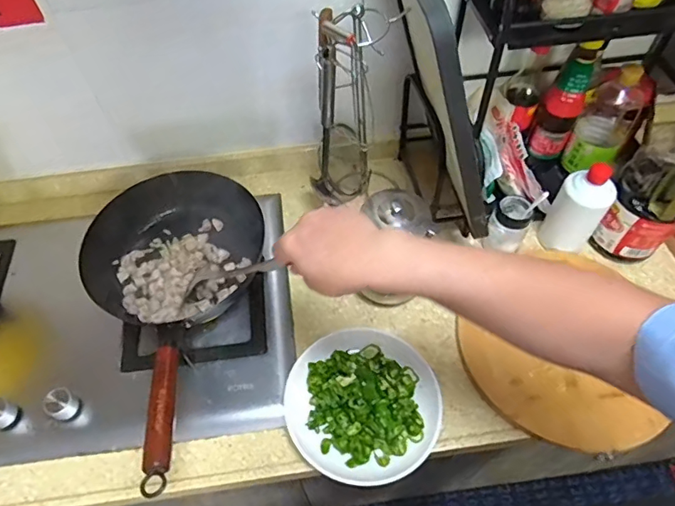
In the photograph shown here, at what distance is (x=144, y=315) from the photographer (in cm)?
73.1

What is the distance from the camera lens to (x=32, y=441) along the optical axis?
0.702m

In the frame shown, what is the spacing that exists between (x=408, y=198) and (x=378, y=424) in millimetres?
320

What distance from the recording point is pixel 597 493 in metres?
1.353

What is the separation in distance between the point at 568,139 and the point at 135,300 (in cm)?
78.5

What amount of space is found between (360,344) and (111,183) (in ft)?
1.907

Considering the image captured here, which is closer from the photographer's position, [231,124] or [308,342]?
[308,342]

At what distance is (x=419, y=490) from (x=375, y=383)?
2.626 ft

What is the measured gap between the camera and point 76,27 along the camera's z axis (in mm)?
752

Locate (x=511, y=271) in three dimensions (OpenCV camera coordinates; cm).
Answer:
(14.2, 1.5, 40.6)

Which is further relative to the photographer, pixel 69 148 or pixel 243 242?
pixel 69 148

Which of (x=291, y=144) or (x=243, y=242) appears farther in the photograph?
(x=291, y=144)

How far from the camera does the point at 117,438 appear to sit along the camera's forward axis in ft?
2.312

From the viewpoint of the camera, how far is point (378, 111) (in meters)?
0.932

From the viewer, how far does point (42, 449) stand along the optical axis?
0.697 meters

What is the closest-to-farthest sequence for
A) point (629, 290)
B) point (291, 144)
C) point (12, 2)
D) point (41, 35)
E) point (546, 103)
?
point (629, 290) < point (12, 2) < point (41, 35) < point (546, 103) < point (291, 144)

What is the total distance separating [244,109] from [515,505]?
1.219 metres

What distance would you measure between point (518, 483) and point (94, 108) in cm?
136.7

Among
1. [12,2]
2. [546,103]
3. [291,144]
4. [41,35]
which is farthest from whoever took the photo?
[291,144]

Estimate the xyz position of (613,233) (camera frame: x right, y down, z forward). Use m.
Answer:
(0.453, -0.033, 0.819)

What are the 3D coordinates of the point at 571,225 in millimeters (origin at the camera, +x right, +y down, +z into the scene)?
(415, -51, 881)

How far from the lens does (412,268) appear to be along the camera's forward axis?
1.390ft

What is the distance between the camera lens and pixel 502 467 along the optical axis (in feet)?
4.505
